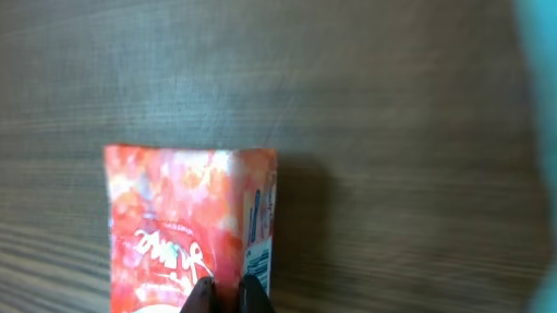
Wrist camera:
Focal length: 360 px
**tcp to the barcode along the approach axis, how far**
0.3 inches along the approach axis.

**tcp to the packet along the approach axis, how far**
0.6 inches along the approach axis.

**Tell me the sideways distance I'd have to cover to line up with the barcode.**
I'd say 0.3 inches to the right.

